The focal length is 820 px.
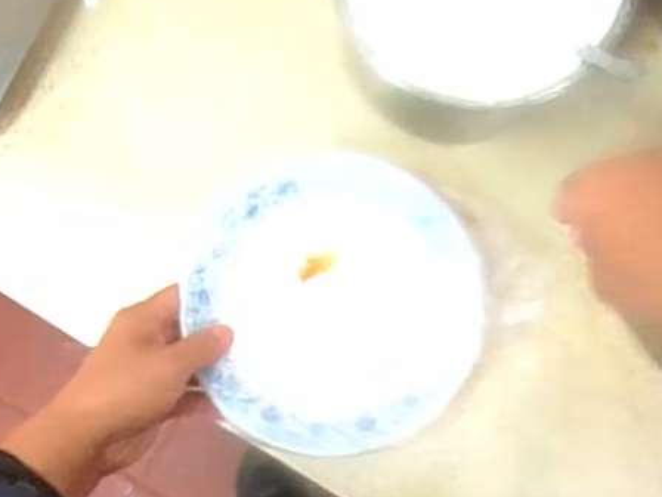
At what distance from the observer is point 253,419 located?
46.0 cm

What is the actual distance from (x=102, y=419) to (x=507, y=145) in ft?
0.97

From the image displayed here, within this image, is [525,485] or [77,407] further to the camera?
[525,485]

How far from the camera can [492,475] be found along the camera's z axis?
505mm

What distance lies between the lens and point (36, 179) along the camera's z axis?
0.53 metres

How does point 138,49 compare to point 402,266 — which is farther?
point 138,49

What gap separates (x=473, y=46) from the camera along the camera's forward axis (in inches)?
17.00

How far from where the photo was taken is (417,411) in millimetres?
463

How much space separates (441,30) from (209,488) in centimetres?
106.5

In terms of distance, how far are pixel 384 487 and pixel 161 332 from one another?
0.544 feet

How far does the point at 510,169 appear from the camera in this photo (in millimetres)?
530

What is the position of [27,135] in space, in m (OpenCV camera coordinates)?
(-0.194, -0.071, 0.532)

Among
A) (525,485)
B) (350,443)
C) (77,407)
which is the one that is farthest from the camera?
(525,485)

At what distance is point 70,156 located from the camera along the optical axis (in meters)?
0.54

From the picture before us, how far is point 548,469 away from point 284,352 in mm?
184

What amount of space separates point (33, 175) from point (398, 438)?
0.29 m

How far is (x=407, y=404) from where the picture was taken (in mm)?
466

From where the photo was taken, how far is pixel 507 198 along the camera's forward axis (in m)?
0.53

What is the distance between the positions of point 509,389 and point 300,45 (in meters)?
0.26

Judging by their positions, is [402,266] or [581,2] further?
[402,266]

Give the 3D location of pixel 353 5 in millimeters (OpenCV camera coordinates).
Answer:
(12, -123, 431)

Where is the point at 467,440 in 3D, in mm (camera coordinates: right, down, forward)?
(85, 120, 507)

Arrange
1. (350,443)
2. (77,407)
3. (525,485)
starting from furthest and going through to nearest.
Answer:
(525,485)
(350,443)
(77,407)
